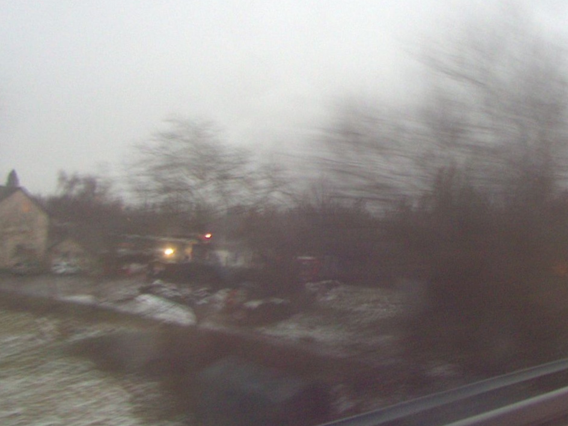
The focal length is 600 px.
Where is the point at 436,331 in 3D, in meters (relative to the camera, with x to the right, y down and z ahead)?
(2.16, 1.63, 8.29)

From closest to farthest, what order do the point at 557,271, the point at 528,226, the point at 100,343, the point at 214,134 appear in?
the point at 528,226, the point at 557,271, the point at 214,134, the point at 100,343

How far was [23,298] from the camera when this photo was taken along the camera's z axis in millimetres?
52565

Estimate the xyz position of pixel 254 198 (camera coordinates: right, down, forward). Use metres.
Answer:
(-0.45, -0.21, 9.43)

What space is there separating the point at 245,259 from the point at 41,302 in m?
42.4

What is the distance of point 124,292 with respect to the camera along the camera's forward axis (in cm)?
3956

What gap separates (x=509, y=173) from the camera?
8061mm

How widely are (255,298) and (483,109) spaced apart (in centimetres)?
728

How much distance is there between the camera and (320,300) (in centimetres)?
960

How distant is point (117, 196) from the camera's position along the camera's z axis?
1508 inches

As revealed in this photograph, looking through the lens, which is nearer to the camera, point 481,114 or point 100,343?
point 481,114

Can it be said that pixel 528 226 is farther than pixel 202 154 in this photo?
No

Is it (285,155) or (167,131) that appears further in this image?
(167,131)

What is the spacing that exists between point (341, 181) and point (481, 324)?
270 centimetres

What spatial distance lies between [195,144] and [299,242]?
2664 cm

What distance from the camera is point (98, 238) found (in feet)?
114

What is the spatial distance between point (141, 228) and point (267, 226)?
78.4 feet

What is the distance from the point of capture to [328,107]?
8.95 metres

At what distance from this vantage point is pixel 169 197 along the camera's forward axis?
107ft

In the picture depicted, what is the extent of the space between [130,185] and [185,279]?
22.0ft

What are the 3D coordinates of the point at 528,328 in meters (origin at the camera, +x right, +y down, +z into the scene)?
(3.44, 1.57, 8.10)

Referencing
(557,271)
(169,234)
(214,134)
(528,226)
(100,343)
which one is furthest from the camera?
(100,343)

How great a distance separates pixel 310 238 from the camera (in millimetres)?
8874
